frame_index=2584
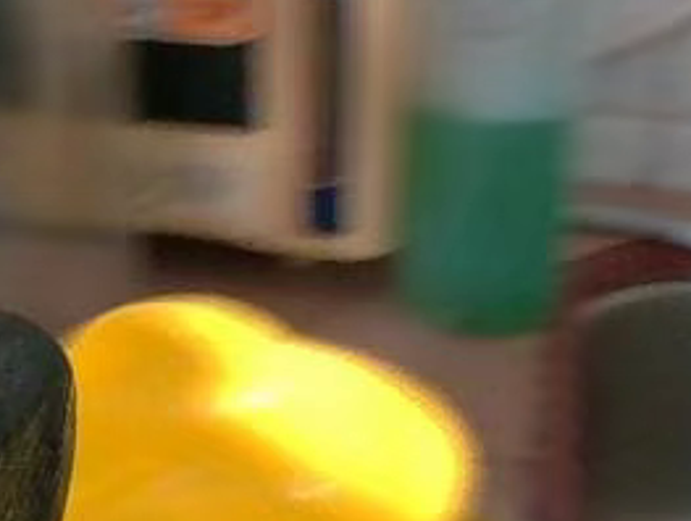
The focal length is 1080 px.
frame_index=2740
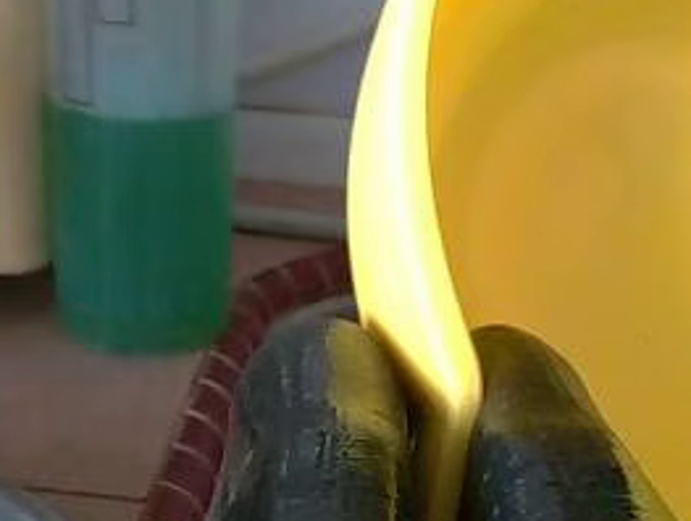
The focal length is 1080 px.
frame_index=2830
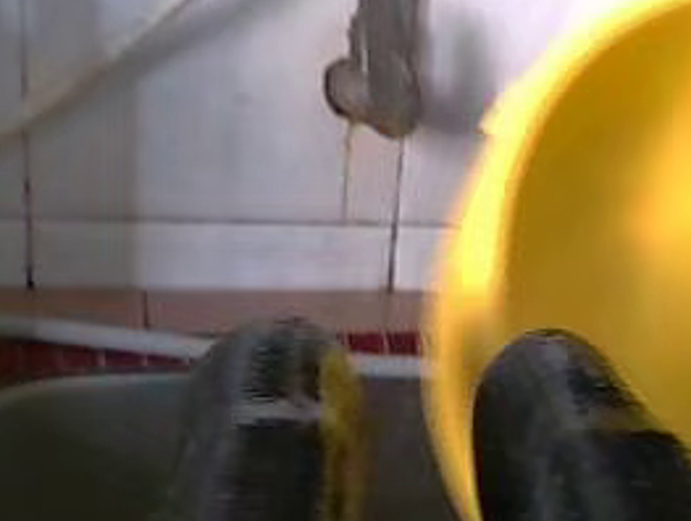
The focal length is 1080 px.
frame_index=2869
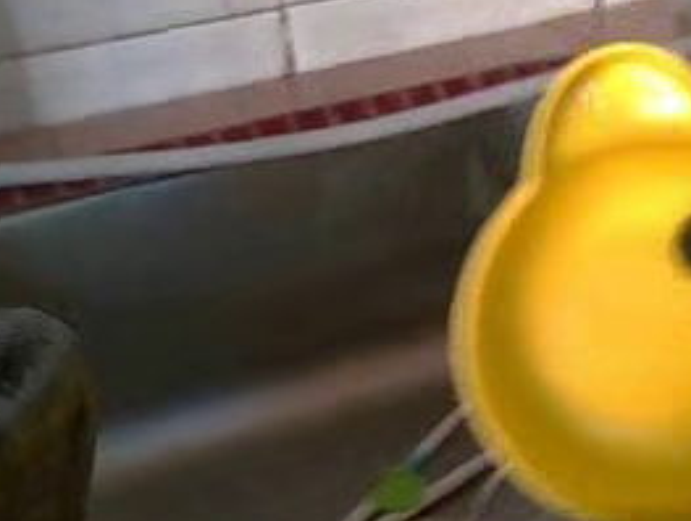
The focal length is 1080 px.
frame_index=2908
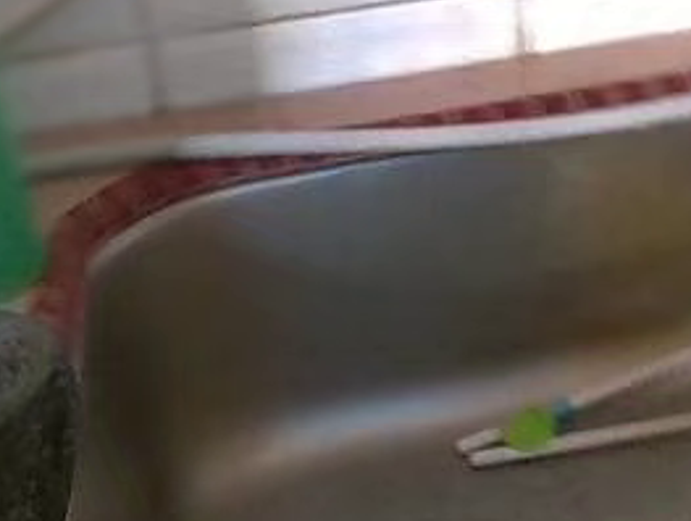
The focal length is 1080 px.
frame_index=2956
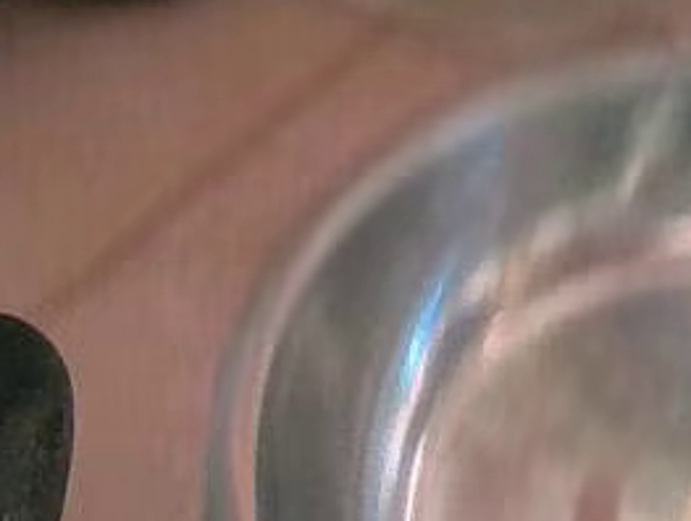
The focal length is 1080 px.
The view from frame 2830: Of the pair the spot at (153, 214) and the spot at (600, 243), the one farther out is the spot at (153, 214).
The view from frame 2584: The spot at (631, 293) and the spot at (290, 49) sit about 7 in from each other.
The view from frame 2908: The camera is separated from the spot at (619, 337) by 20 in.
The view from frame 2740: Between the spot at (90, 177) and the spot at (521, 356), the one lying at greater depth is the spot at (90, 177).
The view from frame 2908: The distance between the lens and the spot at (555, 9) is 21 in.
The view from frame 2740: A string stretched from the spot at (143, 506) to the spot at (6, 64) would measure 6 in.
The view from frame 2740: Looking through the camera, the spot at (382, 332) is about 3 in away.
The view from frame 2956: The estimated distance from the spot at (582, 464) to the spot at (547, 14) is 4 in.
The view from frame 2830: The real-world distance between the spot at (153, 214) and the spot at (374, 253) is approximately 5 in.
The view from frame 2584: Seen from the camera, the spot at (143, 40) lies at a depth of 15 in.
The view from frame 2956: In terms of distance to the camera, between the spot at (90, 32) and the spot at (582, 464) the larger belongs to the spot at (90, 32).
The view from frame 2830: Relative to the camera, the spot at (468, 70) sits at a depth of 22 in.
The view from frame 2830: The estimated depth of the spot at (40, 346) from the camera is 18 in.
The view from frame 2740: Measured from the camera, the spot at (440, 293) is 3 in away.
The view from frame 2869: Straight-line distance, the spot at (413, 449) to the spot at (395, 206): 5 in.
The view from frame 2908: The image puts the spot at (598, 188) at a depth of 19 in.
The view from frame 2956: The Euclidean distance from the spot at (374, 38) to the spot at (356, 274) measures 3 in.
